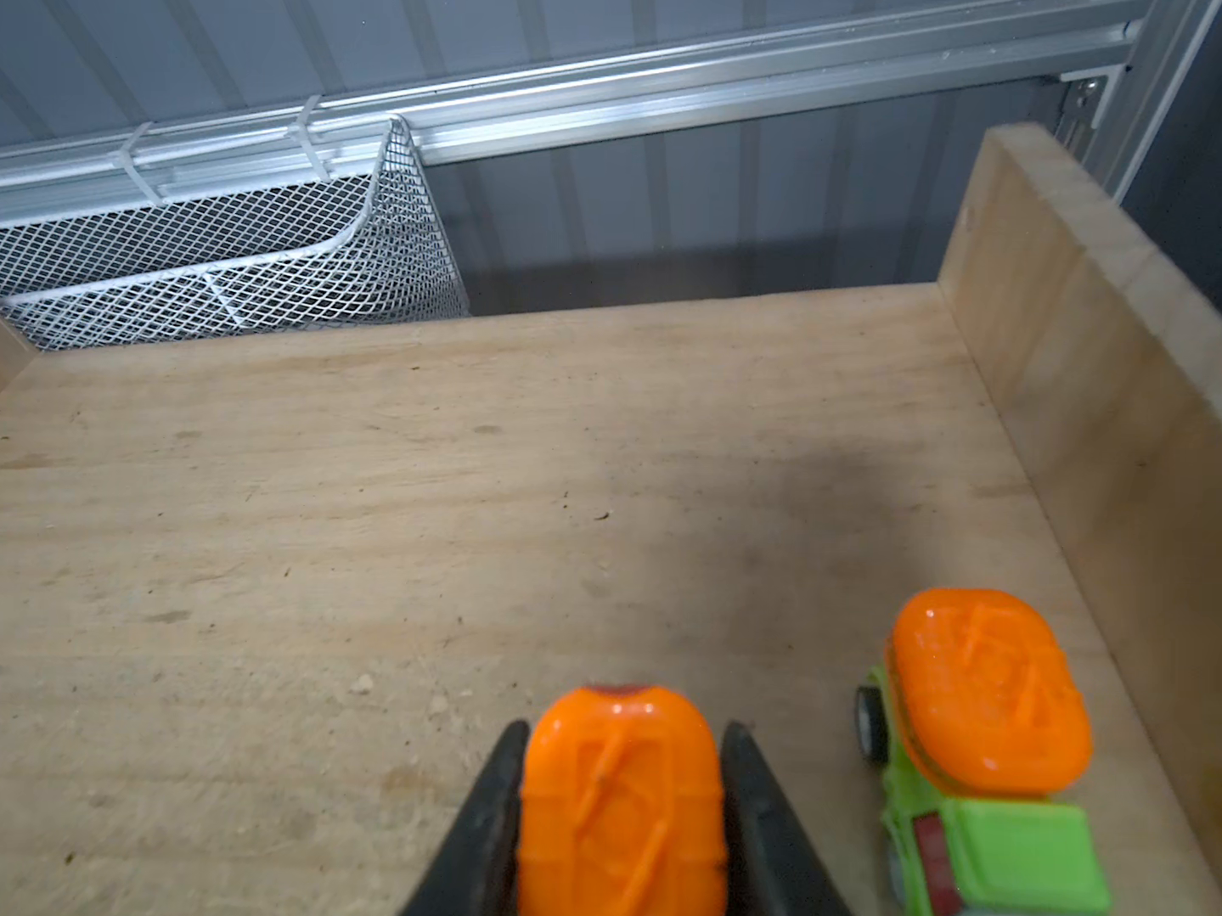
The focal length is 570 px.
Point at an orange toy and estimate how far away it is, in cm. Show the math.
Position in the image: (622, 842)
Opposite edges: (521, 818), (723, 818)
Apparent size = 723 - 521 = 202 px
True size ≈ 2.6 cm
Depth = focal length · true size / apparent size = 570 · 2.6 / 202 = 7.3 cm
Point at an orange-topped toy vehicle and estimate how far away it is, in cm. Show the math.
Position in the image: (973, 722)
Opposite edges: (884, 784), (1088, 761)
Apparent size = √((1088 - 884)² + (784 - 761)²) = 205 px
True size ≈ 3.1 cm
Depth = focal length · true size / apparent size = 570 · 3.1 / 205 = 8.6 cm
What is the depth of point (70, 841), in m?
0.13
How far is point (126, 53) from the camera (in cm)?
29.3
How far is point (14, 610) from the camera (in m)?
0.17
